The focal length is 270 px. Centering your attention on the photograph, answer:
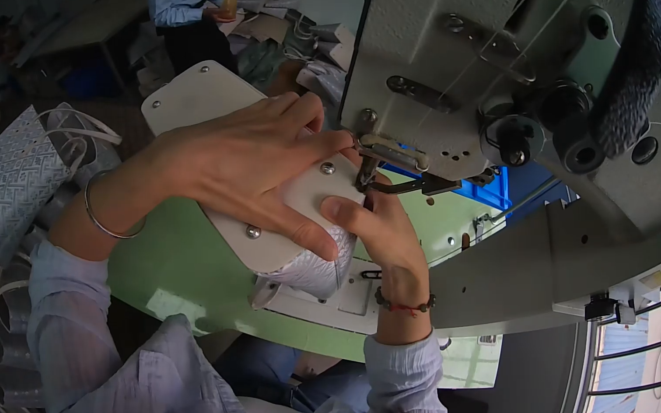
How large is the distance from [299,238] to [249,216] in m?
0.037

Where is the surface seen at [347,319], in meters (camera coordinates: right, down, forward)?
(0.043, 0.267, 0.600)

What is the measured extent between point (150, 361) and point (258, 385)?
1.070 ft

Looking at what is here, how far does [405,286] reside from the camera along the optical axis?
0.831 feet

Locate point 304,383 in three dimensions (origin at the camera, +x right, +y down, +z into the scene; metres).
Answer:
(-0.064, 0.478, 0.613)

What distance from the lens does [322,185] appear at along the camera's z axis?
211 mm

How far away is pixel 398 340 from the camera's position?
270 millimetres

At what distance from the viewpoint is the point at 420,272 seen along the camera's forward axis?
24.4cm

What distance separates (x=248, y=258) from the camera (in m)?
0.192

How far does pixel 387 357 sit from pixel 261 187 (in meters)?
0.246

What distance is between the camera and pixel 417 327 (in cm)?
26.0

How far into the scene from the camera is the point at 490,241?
501mm

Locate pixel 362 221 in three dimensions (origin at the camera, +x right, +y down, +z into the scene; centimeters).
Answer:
(2.4, 1.1, 19.5)

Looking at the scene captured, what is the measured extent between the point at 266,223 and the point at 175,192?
65mm

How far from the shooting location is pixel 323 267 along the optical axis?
24.8 centimetres

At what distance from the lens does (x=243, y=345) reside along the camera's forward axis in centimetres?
58.2

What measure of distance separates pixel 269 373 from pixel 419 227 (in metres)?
0.565
